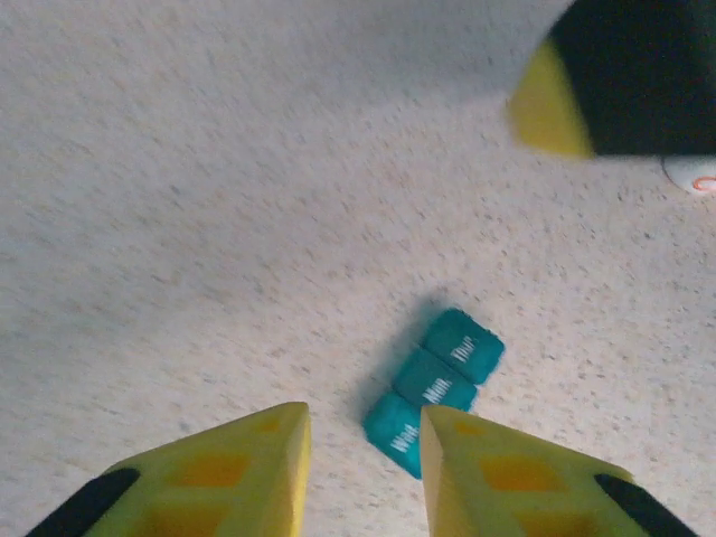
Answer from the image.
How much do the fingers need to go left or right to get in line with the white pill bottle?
Right 23.4 cm.

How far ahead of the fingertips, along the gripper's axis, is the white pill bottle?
Approximately 24.3 cm.

